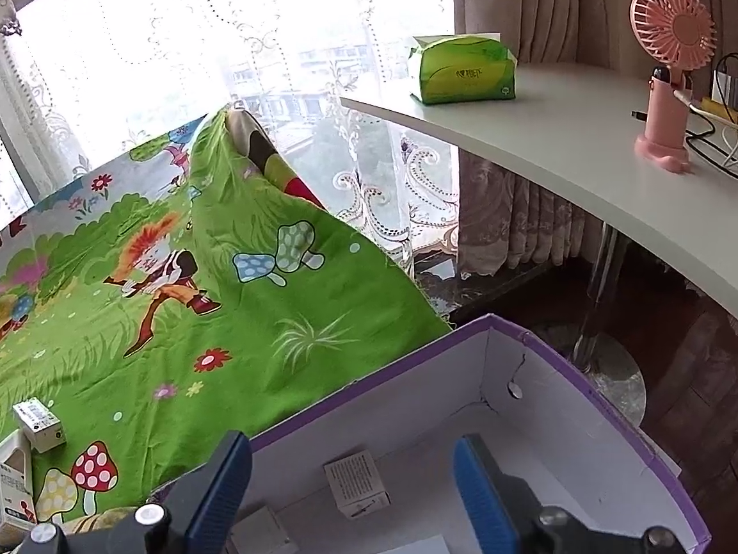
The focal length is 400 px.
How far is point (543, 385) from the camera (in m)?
0.279
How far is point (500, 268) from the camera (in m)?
1.085
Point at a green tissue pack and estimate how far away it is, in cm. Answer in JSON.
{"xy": [464, 73], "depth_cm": 40.3}
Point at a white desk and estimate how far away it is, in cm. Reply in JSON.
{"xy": [605, 179], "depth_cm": 25.4}
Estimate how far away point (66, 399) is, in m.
0.334
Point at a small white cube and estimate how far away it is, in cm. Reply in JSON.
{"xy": [262, 538], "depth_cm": 27.9}
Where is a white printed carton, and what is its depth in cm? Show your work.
Pixel: (358, 483)
Opposite edges: (332, 494), (380, 476)
Size in pixels = sqrt((380 - 332)^2 + (494 - 476)^2) = 51 px
True size: about 4.0 cm
Depth = focal length * true size / size in pixels = 400 * 4.0 / 51 = 31.4 cm
